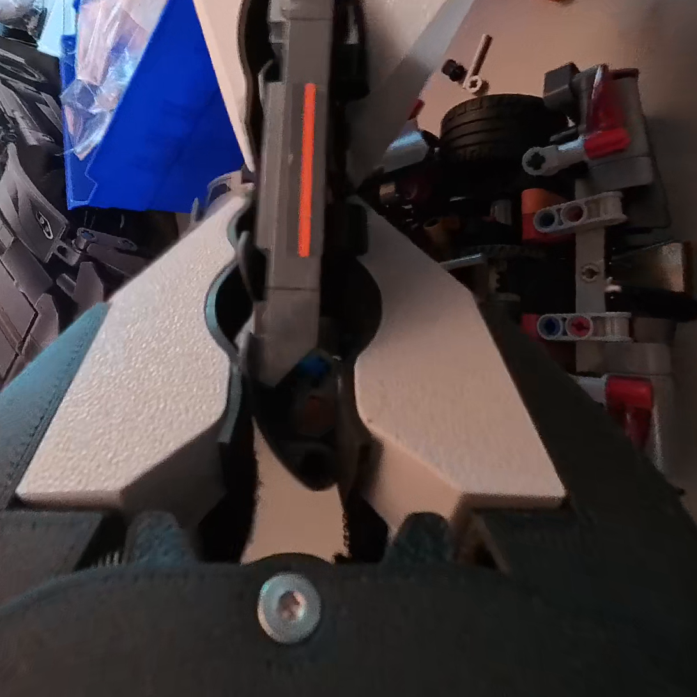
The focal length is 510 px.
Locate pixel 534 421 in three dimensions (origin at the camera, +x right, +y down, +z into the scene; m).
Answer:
(0.025, 0.009, 0.078)

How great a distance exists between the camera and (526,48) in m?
0.199

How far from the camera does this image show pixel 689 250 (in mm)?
145

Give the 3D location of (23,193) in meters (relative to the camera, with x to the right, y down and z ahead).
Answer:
(-0.235, -0.113, 0.334)

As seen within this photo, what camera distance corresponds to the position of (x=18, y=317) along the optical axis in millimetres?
314

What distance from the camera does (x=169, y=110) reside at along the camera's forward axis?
27.6 centimetres

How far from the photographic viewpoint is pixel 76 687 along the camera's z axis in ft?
0.159

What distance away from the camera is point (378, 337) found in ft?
0.289

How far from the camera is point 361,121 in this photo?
0.348 feet

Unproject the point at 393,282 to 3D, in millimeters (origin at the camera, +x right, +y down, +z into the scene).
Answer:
(8, -14, 99)

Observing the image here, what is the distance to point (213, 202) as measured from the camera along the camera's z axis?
28.4 centimetres

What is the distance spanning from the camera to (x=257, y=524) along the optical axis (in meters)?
0.320
